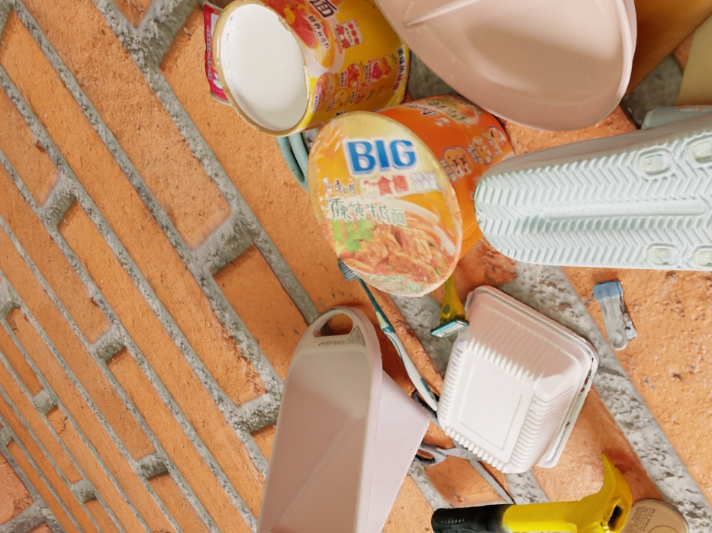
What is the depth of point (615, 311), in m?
0.56
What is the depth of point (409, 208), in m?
0.51
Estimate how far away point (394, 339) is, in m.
0.72
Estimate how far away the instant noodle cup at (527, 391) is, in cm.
66.0
